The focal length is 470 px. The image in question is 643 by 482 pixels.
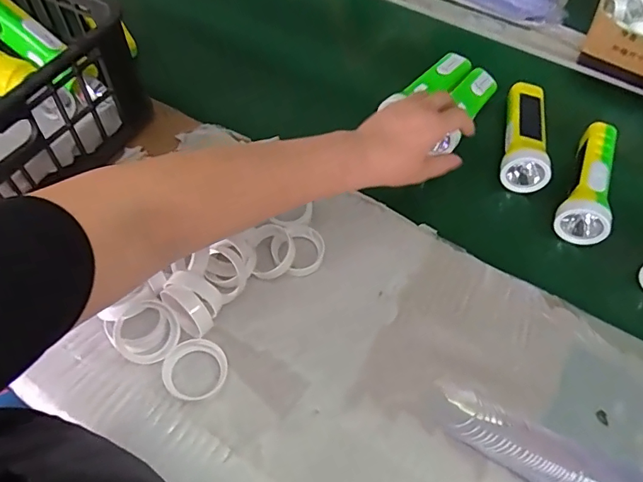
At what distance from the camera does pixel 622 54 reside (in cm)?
56.8

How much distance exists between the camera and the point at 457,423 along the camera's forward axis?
0.393m

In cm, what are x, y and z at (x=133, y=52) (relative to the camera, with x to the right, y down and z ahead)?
(-23.6, -23.8, 59.0)

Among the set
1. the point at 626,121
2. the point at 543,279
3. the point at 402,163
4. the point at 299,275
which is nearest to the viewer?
the point at 402,163

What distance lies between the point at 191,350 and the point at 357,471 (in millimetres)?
171

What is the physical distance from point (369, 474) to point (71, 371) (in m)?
0.258

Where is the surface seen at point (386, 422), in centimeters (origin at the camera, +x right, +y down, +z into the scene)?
(5.5, 15.3, 39.5)

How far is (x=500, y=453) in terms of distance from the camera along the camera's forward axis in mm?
380

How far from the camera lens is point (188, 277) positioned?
1.343 feet

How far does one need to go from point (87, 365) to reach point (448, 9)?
2.138 feet

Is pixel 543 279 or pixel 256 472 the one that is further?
pixel 543 279

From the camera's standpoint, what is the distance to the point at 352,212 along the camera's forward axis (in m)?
0.510

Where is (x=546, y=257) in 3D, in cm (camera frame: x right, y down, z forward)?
(25.9, 1.9, 53.9)

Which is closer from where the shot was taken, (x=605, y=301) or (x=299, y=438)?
(x=299, y=438)

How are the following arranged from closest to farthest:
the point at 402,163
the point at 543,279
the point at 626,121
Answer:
the point at 402,163 < the point at 543,279 < the point at 626,121

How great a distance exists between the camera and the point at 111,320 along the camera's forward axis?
0.402m

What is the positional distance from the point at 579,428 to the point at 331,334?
22.3cm

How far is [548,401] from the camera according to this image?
401 mm

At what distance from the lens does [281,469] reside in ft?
1.208

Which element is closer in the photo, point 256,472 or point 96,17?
point 256,472

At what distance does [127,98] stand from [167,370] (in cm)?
30.6

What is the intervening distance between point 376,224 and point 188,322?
0.714ft

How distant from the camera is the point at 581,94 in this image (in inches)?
26.19
